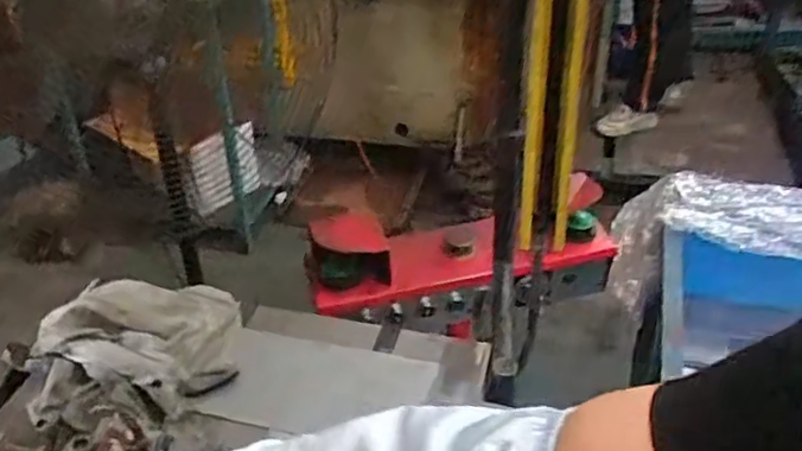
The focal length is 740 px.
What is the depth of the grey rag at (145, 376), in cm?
78.7
